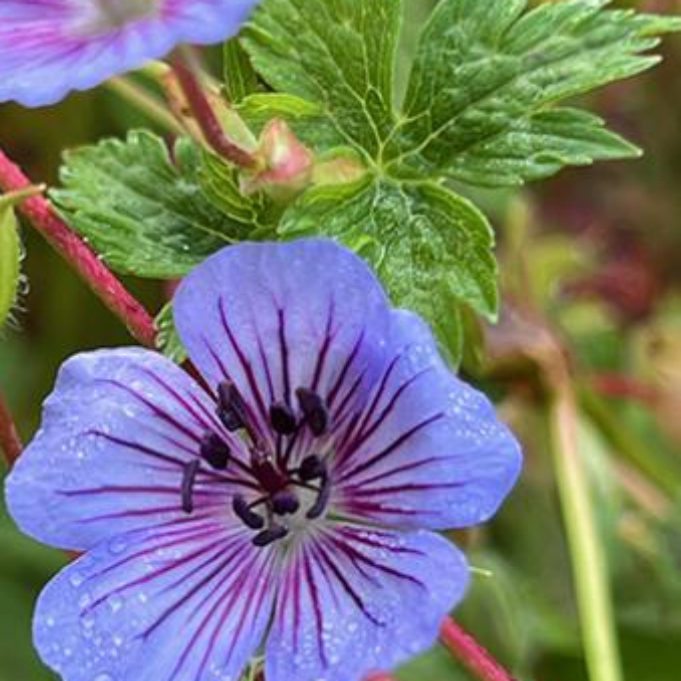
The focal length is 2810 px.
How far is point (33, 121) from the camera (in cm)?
27.2
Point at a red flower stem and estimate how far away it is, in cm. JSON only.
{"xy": [35, 205], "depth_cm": 18.6}
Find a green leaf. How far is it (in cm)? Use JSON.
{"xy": [513, 83], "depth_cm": 18.9}
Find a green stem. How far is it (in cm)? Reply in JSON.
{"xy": [593, 595], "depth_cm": 21.4}
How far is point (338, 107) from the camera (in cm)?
19.2
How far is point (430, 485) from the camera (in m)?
0.174
